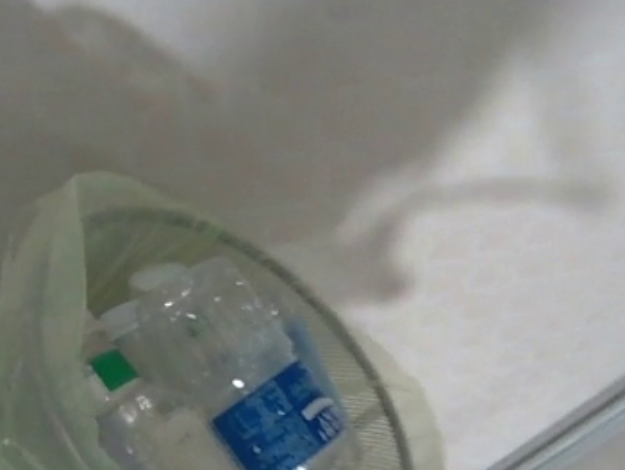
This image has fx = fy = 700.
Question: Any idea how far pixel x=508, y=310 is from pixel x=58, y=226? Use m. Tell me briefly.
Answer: A string stretched from pixel x=508, y=310 to pixel x=58, y=226 would measure 0.484 m.

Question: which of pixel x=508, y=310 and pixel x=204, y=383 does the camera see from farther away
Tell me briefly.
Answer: Comparing pixel x=508, y=310 with pixel x=204, y=383, the object at greater depth is pixel x=508, y=310.

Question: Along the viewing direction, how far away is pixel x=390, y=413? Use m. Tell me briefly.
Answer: In this image, the depth of pixel x=390, y=413 is roughly 0.486 m.

